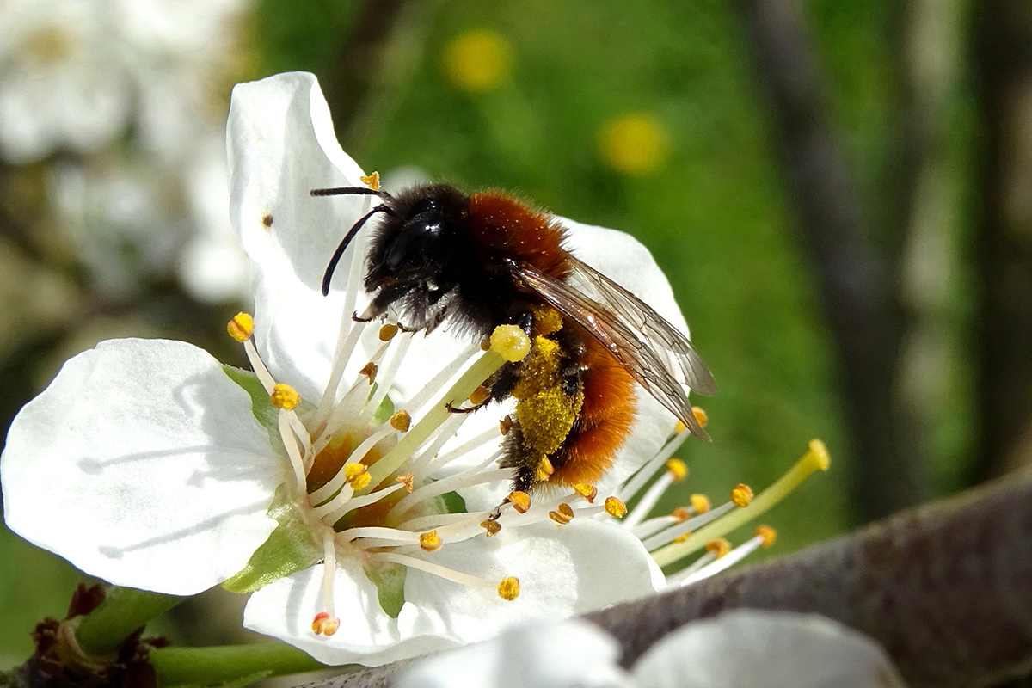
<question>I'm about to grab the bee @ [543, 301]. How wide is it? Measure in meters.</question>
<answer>0.006 m</answer>
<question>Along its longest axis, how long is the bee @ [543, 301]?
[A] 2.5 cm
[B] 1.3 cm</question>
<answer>B</answer>
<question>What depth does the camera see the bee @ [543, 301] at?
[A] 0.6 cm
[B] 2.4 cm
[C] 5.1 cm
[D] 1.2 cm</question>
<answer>C</answer>
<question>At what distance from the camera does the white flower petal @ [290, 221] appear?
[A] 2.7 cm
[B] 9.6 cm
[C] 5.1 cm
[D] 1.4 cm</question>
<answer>C</answer>
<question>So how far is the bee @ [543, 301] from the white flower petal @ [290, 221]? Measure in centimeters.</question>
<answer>0.8 cm</answer>
